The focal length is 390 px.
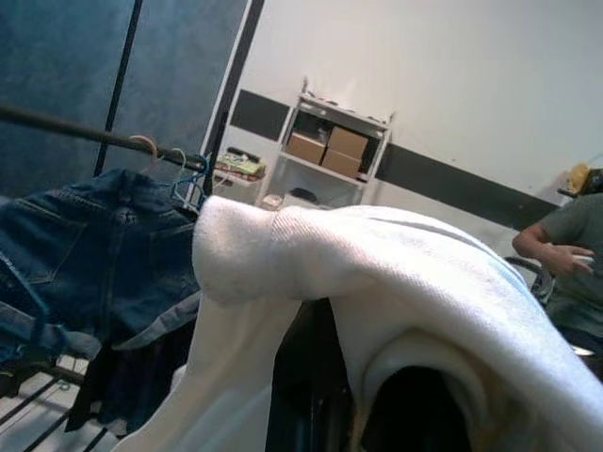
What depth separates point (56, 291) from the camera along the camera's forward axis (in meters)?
0.595

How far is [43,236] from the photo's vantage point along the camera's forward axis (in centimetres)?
59.1

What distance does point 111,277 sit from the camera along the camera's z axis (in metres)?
0.606

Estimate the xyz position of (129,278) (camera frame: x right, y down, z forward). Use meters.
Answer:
(-0.283, 0.088, 0.615)

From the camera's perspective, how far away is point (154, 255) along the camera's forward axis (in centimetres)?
64.1

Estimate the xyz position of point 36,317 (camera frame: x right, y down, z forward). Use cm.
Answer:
(-42.2, 14.8, 59.9)

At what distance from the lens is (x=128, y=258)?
2.005 feet

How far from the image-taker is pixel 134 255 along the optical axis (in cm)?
61.8

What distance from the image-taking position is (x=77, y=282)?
609mm

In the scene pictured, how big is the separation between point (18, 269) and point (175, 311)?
241 millimetres

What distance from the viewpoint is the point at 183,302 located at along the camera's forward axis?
26.50 inches

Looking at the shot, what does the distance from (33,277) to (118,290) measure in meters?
0.123

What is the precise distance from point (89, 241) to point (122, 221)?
0.053 metres

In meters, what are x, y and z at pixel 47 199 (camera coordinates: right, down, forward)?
(-0.393, -0.038, 0.582)

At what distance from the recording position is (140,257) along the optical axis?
0.625m
